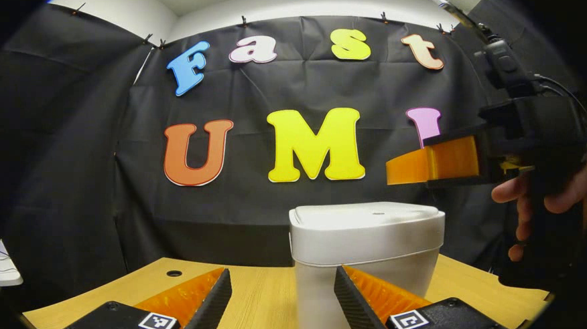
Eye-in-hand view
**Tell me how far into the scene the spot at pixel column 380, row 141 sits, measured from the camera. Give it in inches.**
Roughly 27.9 inches.

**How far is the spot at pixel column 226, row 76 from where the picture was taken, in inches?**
About 31.0 inches from the camera.

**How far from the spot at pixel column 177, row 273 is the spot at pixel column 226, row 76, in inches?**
The distance is about 33.1 inches.

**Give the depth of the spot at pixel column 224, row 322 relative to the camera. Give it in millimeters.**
The spot at pixel column 224, row 322 sits about 291 millimeters away.

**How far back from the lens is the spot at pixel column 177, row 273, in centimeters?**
Close to 49.6 centimeters.

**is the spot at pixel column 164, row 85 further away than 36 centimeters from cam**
Yes

